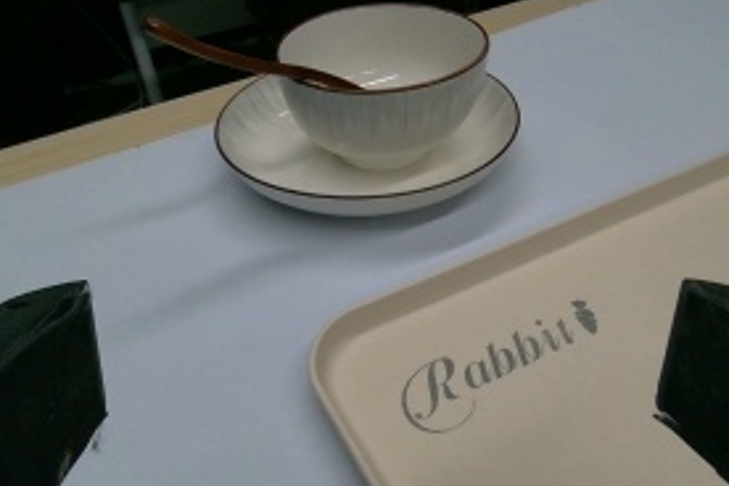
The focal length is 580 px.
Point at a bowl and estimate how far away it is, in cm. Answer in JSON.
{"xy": [405, 48], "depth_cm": 35.0}
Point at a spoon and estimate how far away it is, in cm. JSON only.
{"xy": [159, 27], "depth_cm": 23.5}
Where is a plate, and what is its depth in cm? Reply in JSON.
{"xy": [297, 173], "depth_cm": 34.8}
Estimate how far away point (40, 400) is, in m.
0.075
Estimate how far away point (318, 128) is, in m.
0.304
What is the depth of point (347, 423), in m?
0.226
